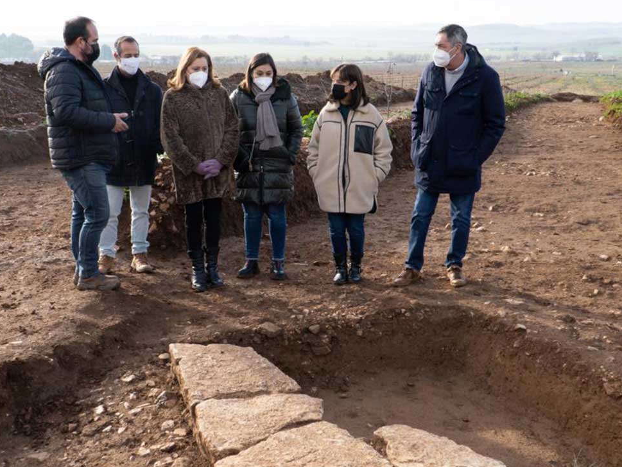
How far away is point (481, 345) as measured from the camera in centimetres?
473

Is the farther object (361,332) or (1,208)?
(1,208)

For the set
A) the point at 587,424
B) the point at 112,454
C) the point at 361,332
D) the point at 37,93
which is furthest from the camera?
the point at 37,93

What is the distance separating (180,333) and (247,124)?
5.55 ft

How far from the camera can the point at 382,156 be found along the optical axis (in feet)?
16.8

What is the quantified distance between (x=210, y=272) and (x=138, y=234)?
2.59 ft

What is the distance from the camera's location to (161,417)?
3588 millimetres

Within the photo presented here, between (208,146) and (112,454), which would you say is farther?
(208,146)

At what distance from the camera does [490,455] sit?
152 inches

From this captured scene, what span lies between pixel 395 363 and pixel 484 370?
0.62 meters

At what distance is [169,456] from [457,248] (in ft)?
9.79

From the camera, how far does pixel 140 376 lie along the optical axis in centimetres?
400

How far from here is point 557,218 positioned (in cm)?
766

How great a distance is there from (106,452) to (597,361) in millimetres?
2990

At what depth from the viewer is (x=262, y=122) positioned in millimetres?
4967

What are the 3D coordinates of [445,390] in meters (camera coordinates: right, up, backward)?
(0.93, -1.09, -4.59)

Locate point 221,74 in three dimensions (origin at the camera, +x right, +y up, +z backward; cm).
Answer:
(-677, 1200, -4916)

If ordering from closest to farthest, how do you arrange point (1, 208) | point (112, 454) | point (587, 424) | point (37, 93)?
point (112, 454) < point (587, 424) < point (1, 208) < point (37, 93)

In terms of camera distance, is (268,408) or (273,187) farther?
(273,187)

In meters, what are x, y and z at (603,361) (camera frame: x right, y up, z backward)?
(1.81, -0.80, -4.17)

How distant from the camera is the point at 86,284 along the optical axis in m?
4.98

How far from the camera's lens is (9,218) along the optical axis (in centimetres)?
735

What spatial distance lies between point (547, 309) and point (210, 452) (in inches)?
114
